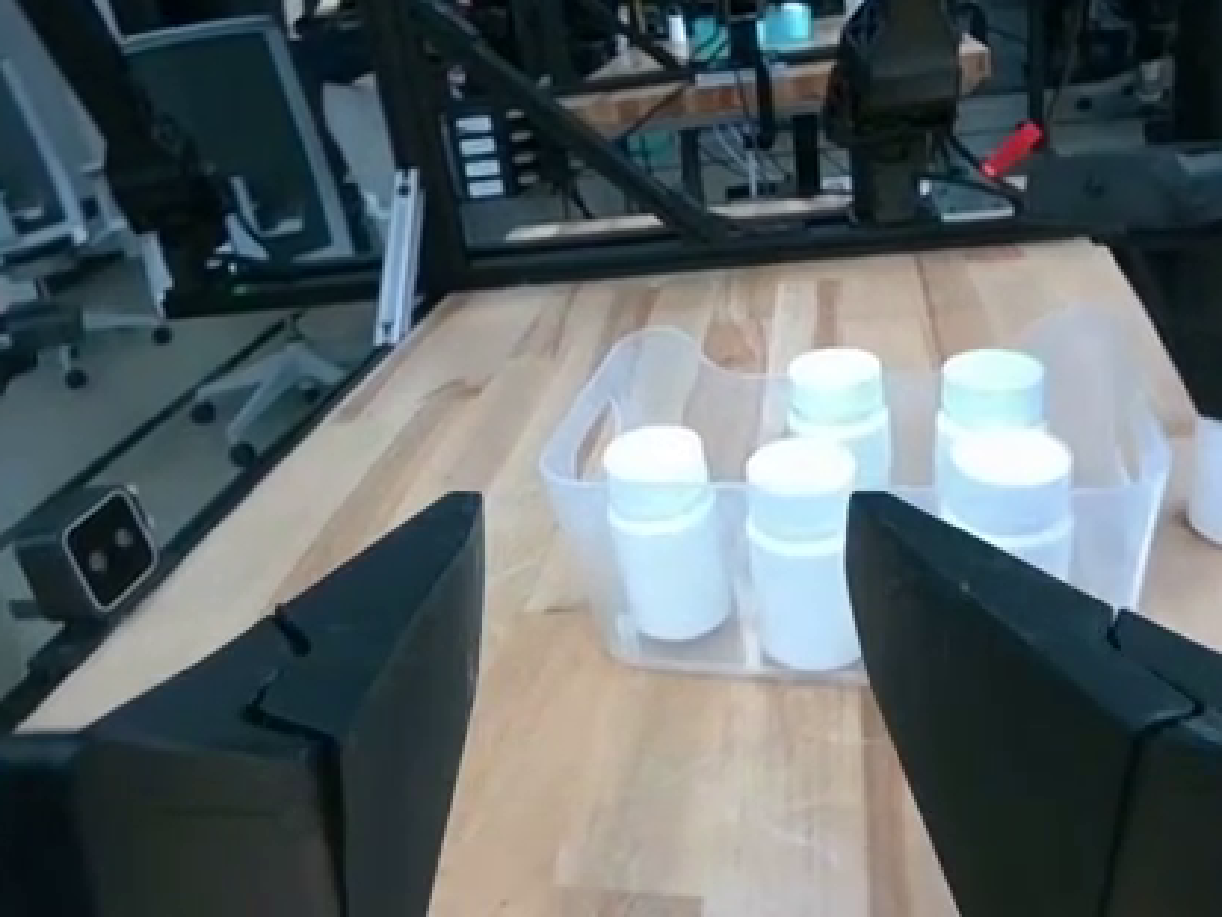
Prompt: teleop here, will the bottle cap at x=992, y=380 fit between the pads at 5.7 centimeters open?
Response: yes

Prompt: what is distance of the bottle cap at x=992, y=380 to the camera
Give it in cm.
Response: 29.1 centimeters

